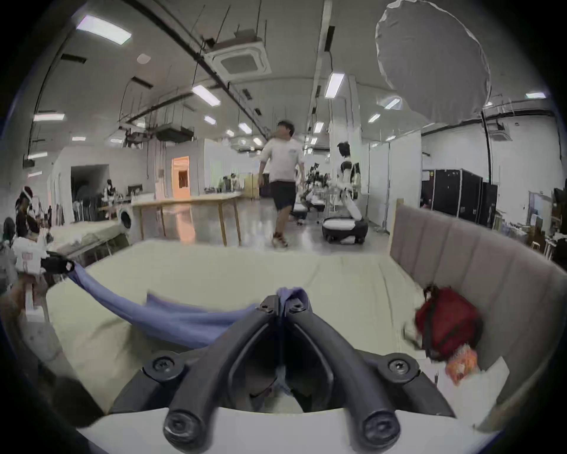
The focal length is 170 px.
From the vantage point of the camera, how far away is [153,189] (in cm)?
605.6

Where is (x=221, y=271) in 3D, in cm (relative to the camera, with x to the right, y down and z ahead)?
(-32.5, 23.0, 82.0)

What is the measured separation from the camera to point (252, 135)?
25.998 ft

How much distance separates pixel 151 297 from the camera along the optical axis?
0.507 m

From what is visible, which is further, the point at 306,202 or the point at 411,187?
the point at 306,202

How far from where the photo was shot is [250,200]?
7.860m

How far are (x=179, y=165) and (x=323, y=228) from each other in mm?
7545

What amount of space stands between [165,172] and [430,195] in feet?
33.389

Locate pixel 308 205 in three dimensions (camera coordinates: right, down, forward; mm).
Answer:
(683, -592, 4595)

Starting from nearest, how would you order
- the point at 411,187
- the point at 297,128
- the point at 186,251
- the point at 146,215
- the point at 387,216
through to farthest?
the point at 186,251 → the point at 411,187 → the point at 146,215 → the point at 387,216 → the point at 297,128

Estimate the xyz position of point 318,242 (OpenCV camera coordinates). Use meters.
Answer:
(0.541, 0.240, 2.529)

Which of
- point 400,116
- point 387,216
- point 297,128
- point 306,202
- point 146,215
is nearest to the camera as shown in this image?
point 146,215

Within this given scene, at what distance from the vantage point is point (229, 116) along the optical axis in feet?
23.721

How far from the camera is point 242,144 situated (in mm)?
8152

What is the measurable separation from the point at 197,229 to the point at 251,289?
3.336 metres

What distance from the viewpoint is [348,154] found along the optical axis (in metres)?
2.272

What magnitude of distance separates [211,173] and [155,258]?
7.129 metres

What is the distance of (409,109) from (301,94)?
510.4cm

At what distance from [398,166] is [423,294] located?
2706 mm

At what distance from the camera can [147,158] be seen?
571.9cm

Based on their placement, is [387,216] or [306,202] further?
[306,202]

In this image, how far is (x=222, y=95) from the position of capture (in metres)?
5.328

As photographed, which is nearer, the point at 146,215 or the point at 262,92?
the point at 146,215
